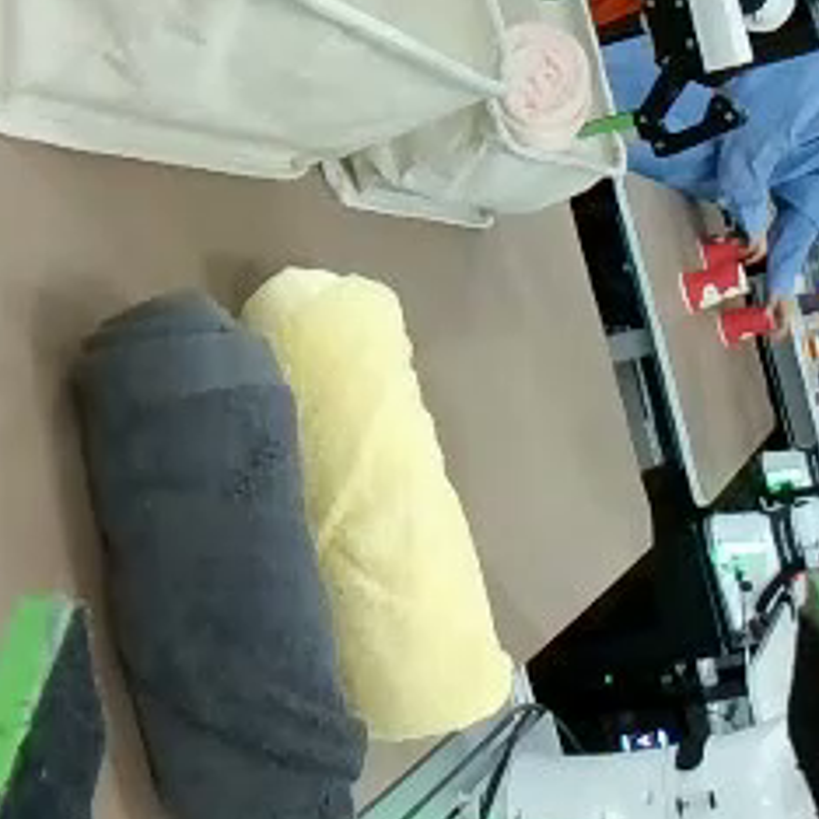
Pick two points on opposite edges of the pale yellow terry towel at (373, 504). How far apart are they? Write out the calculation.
True size ≈ 21.9 cm
Opposite edges: (300, 270), (445, 730)
Size in the image = sqrt((445 - 300)^2 + (730 - 270)^2) = 482 px
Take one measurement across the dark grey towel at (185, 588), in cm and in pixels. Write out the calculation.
True size ≈ 7.9 cm
Opposite edges: (105, 606), (314, 561)
Size in the image = sqrt((314 - 105)^2 + (606 - 561)^2) = 214 px
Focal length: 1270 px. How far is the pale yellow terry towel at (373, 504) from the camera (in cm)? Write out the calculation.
Distance = focal length * true size / size in the image = 1270 * 21.9 / 482 = 57.7 cm
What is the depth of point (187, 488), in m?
0.43
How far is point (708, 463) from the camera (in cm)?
217.0
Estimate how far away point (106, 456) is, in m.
0.44
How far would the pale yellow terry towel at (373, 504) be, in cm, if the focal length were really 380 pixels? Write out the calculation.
Distance = focal length * true size / size in the image = 380 * 21.9 / 482 = 17.3 cm
